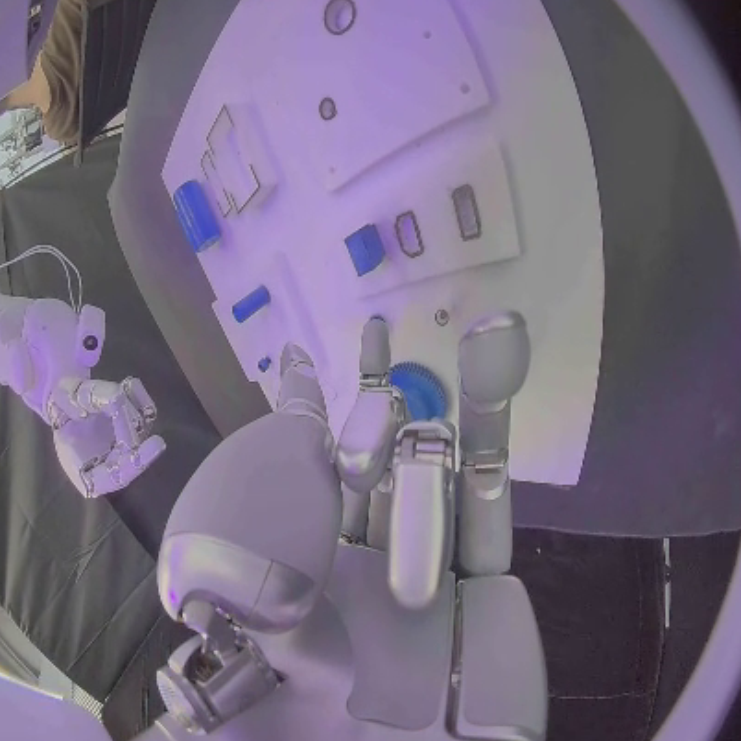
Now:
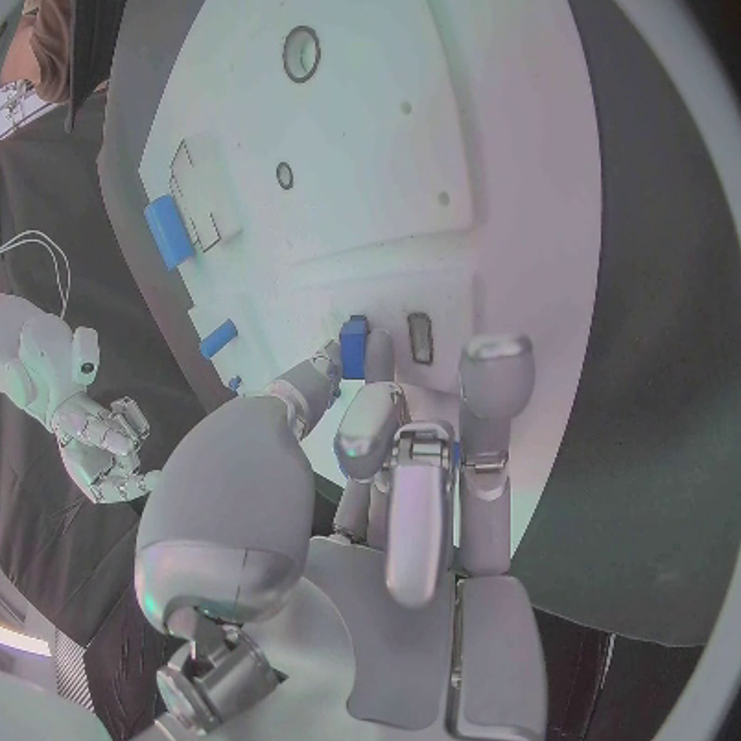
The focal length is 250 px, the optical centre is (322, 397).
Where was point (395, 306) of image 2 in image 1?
[439, 190]
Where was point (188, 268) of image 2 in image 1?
[214, 252]
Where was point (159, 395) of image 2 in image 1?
[174, 433]
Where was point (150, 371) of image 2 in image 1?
[164, 409]
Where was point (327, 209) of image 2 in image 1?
[368, 125]
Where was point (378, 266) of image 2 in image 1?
[418, 164]
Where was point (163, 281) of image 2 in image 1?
[181, 290]
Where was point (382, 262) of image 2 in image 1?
[421, 159]
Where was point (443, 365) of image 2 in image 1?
[490, 237]
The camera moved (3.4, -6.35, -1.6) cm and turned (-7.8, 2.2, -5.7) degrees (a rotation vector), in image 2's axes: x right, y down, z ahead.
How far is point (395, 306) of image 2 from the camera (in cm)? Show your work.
Match in image 1: (439, 190)
Lens distortion: too large to triangulate
Depth by eye ≈ 11.8 cm
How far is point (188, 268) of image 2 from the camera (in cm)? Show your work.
Match in image 1: (214, 252)
Lens distortion: too large to triangulate
Depth by eye ≈ 26.5 cm
